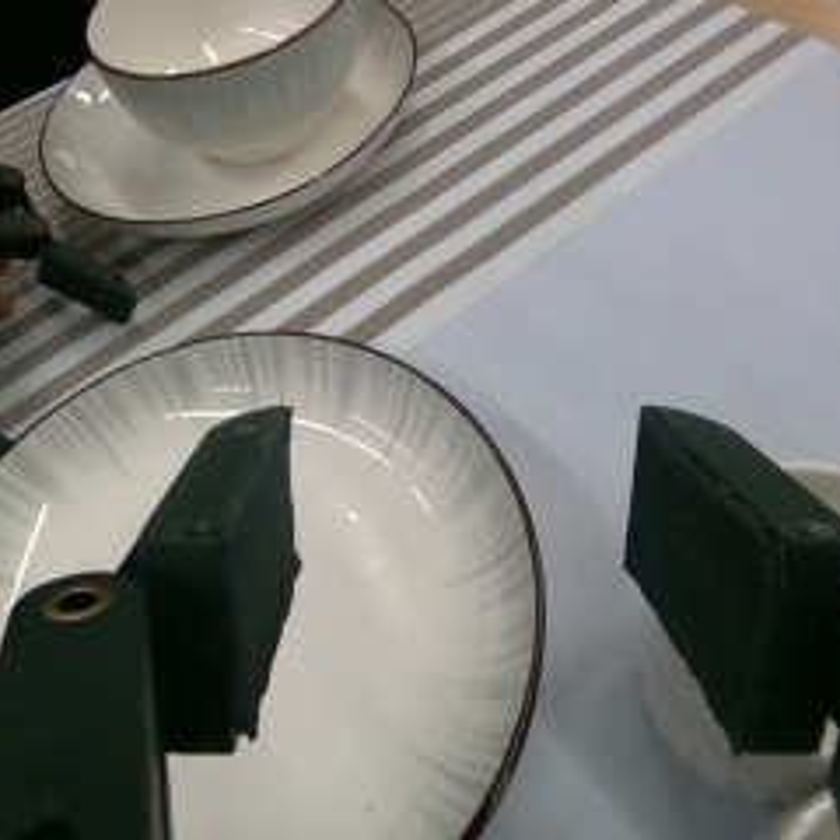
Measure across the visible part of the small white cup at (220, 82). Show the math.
True size ≈ 9.4 cm
Edges: (106, 82), (344, 82)
Apparent size = 344 - 106 = 238 px
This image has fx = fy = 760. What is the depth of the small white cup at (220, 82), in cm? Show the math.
Depth = focal length * true size / apparent size = 760 * 9.4 / 238 = 30.0 cm
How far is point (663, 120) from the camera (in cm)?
33.4
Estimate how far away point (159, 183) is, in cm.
35.9
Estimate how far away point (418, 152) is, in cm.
35.1
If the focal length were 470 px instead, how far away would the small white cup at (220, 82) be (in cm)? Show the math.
Depth = focal length * true size / apparent size = 470 * 9.4 / 238 = 18.6 cm
